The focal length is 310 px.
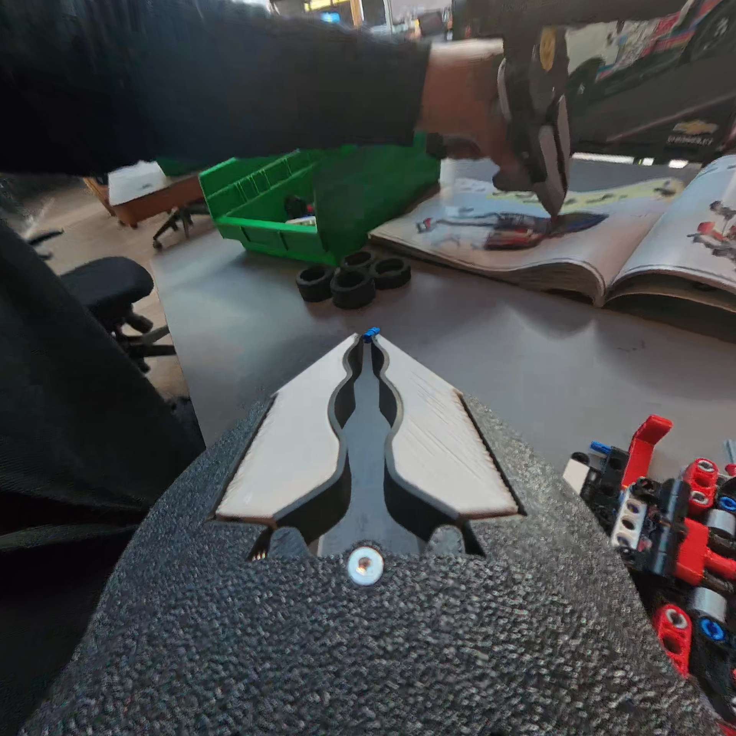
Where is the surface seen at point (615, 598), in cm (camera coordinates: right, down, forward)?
(4.1, 3.8, 5.1)

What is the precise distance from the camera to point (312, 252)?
0.35m

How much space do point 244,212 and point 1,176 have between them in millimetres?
6820

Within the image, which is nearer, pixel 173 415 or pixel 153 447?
pixel 153 447

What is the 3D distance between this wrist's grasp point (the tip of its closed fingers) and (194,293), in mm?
346

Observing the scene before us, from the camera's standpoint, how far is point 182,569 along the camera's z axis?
54 millimetres

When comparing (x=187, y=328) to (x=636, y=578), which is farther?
(x=187, y=328)

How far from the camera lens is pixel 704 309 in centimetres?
21.7

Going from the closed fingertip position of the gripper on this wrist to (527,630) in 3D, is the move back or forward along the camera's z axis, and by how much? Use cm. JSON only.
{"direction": "back", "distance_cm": 10.8}

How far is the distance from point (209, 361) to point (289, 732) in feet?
0.99

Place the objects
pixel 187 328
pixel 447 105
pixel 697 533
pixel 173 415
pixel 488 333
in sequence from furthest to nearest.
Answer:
pixel 187 328, pixel 447 105, pixel 488 333, pixel 173 415, pixel 697 533

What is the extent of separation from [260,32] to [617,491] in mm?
377

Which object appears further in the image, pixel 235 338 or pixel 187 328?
pixel 187 328

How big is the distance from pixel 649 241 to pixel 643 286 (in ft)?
0.18

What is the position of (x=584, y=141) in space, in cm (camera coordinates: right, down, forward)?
(33.0, -34.6, 47.1)

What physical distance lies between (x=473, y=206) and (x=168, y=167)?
0.53 metres

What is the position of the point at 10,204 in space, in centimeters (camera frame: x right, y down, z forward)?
(-516.8, -237.2, 446.9)

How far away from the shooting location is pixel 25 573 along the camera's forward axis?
11.3 cm

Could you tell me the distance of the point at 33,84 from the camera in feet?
0.67

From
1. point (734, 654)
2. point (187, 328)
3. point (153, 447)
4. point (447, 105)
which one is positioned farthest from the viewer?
point (187, 328)

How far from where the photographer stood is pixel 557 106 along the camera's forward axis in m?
0.26

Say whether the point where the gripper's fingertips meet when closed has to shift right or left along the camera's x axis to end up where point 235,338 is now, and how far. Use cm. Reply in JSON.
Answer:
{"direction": "left", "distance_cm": 13.5}

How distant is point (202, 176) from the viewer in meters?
0.40

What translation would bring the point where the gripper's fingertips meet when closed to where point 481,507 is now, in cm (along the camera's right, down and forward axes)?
(2.4, 4.3, -8.8)

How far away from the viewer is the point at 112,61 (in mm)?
212

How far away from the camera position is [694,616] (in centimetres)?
10.3

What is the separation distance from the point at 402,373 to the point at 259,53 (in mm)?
288
